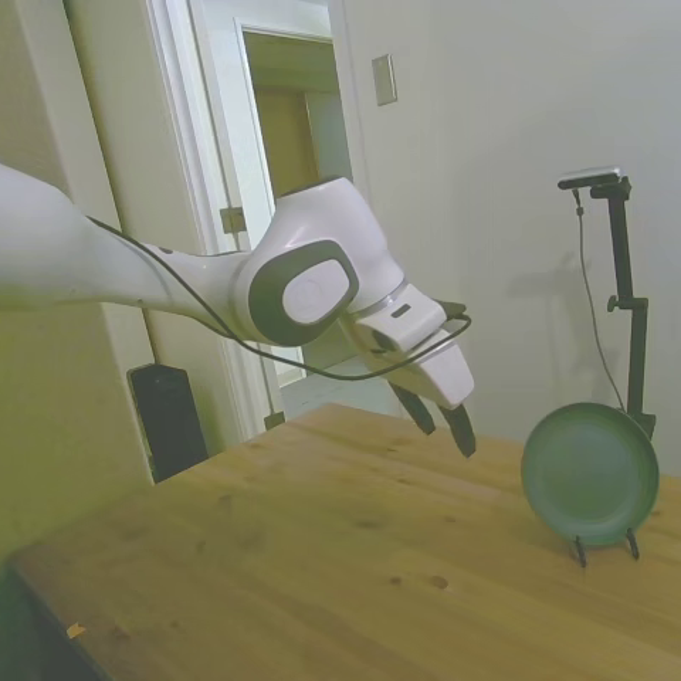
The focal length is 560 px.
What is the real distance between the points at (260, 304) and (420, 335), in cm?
15.5
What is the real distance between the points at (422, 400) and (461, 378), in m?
0.16
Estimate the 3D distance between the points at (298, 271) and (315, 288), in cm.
2.3
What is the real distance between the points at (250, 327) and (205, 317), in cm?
9.5
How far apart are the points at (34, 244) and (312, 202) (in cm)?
22.7
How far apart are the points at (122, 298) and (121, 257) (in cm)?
3.8
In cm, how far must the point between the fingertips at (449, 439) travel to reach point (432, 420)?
4.2
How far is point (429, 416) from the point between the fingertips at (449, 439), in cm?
4.4
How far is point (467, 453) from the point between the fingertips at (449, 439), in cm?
4.9
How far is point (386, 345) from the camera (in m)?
0.56
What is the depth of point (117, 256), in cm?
50.4
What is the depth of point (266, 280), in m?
0.49
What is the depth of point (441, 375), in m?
0.55
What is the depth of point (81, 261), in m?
0.43
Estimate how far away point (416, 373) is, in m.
0.59
